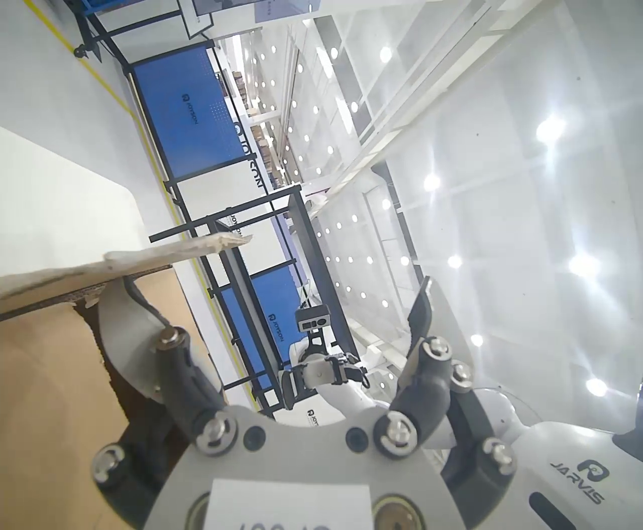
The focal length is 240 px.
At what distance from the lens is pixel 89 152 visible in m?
1.572

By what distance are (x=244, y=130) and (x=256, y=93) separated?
409.7 cm

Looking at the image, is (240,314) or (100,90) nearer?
(100,90)

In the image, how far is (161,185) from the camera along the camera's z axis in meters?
2.751

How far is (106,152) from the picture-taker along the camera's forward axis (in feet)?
5.878

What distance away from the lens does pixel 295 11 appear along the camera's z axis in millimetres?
2832

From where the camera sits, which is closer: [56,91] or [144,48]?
[56,91]

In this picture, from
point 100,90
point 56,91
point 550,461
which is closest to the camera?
point 550,461

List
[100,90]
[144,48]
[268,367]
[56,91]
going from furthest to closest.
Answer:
[144,48], [100,90], [56,91], [268,367]

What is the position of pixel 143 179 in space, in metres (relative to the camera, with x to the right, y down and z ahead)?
(-1.634, -0.897, 2.330)

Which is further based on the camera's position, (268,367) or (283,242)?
(283,242)

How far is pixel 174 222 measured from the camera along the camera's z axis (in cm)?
277.2

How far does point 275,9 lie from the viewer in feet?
8.804

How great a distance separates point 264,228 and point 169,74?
2.202 meters

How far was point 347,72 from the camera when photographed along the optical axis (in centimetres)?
509.0

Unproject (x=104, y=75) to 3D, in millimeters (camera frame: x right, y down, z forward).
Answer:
(-1971, -1888, 2120)

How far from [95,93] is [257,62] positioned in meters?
4.980

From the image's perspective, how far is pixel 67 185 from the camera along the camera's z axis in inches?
15.48

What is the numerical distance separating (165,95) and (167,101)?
0.086 metres

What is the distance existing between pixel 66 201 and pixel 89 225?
0.056m

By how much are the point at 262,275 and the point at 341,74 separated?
4.936 metres

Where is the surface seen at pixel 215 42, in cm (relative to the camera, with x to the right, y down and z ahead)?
(-116.6, -287.6, 286.3)

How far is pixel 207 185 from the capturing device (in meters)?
2.964
